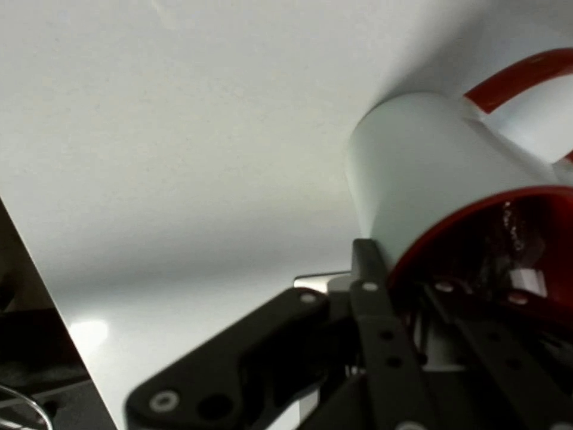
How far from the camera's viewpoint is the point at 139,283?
285mm

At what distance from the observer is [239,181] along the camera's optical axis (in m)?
0.25

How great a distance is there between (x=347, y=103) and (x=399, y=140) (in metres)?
0.05

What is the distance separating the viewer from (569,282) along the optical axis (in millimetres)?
175

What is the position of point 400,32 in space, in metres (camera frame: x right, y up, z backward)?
(0.054, 0.087, -0.206)

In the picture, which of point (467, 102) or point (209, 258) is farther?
point (209, 258)

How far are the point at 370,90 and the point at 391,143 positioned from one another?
0.149ft

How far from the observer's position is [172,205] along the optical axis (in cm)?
25.2

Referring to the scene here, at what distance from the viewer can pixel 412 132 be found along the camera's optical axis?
187 mm

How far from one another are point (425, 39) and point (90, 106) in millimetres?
164

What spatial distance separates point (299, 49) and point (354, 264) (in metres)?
0.11

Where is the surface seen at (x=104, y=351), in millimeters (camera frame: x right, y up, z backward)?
(-131, -98, -320)

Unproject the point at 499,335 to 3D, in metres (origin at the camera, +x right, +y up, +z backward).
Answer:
(0.047, -0.027, -0.095)

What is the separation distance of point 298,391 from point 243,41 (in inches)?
6.08

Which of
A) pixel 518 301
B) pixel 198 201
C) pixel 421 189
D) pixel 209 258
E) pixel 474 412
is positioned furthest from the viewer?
pixel 209 258

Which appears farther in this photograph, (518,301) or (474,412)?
(518,301)

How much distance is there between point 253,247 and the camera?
0.28 meters

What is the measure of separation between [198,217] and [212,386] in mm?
178

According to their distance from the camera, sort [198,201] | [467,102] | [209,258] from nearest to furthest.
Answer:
[467,102] → [198,201] → [209,258]

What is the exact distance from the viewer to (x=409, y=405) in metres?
0.07

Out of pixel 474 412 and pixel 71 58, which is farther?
pixel 71 58

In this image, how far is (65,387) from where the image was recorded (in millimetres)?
1712

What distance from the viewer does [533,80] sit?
0.22m
